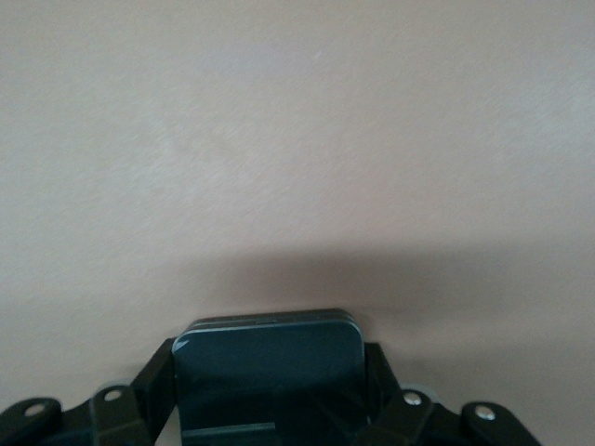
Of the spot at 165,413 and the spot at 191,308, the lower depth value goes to the spot at 165,413.
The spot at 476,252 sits 0.152 metres from the camera.
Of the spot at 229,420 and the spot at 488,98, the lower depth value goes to the spot at 229,420.
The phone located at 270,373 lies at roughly 0.134 metres from the camera.
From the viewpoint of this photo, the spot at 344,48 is 0.153 metres away.
